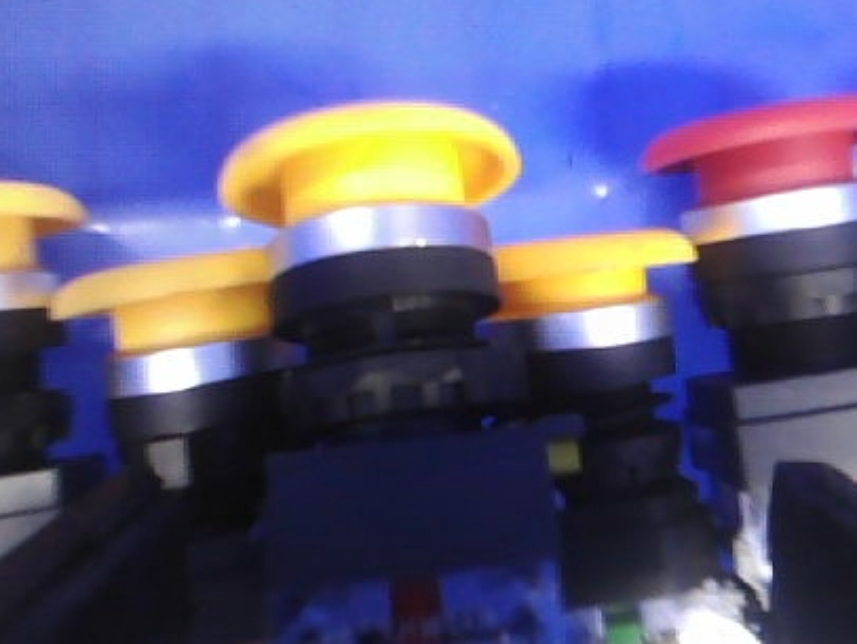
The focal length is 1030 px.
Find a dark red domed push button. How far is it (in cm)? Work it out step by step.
Position in the image: (782, 146)
Opposite edges: (771, 107), (786, 190)
Span in pixels = √((786 − 771)² + (190 − 107)²) = 84 px
Actual span ≈ 1.2 cm
Depth = focal length × actual span ÷ span in pixels = 1030 × 1.2 ÷ 84 = 14.7 cm
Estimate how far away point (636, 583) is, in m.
0.142
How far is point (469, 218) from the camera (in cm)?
12.5
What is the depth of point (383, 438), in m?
0.118
